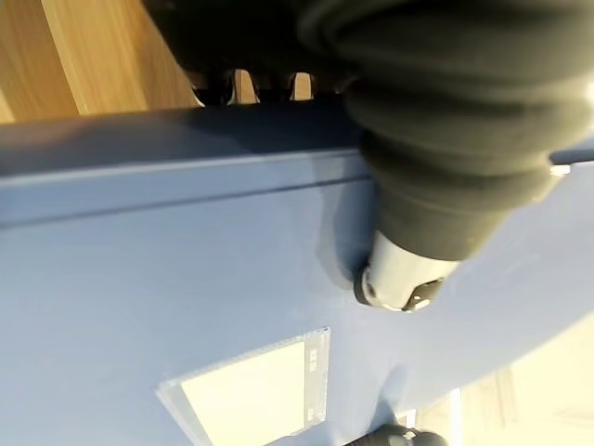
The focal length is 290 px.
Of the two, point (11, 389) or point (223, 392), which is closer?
point (11, 389)

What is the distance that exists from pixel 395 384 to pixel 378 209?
5.10 inches

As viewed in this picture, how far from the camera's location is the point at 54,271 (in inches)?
2.55

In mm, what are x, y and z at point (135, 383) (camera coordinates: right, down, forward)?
(-53, 45, 92)

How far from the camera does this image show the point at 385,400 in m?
0.179

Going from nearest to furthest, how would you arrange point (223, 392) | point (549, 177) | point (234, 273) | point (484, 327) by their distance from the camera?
point (549, 177) < point (234, 273) < point (223, 392) < point (484, 327)

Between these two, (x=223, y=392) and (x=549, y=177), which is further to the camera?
(x=223, y=392)

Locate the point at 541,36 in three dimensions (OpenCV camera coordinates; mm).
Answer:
(35, -29, 42)

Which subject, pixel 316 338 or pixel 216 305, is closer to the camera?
pixel 216 305

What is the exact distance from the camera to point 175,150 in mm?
63

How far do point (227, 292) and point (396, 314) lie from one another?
2.89 inches

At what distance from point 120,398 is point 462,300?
14.1 centimetres

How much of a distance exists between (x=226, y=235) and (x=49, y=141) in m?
0.041

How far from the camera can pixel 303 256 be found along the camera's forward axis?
8.8cm

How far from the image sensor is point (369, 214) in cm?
8.5

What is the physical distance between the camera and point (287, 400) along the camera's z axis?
13.6 cm

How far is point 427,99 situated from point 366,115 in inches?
0.54

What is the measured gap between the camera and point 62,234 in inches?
2.40

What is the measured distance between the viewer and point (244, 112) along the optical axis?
0.256 ft

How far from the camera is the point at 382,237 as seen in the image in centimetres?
8.2

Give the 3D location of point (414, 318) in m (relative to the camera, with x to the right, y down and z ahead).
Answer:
(0.049, 0.035, 0.128)

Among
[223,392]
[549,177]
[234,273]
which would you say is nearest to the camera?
[549,177]

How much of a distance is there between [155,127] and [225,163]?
0.80 inches
